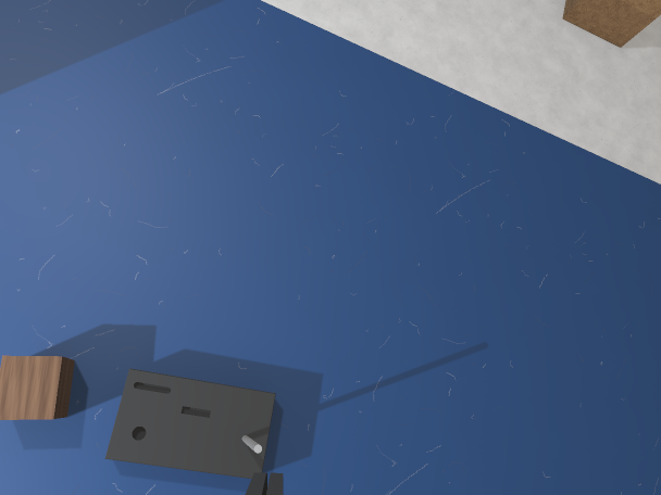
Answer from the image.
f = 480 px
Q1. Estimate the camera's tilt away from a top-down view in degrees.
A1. 24

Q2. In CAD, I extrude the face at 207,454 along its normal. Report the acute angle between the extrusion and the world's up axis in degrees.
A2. 0

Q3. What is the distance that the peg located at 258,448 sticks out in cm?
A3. 7

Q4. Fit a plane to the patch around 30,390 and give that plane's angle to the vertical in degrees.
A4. 90

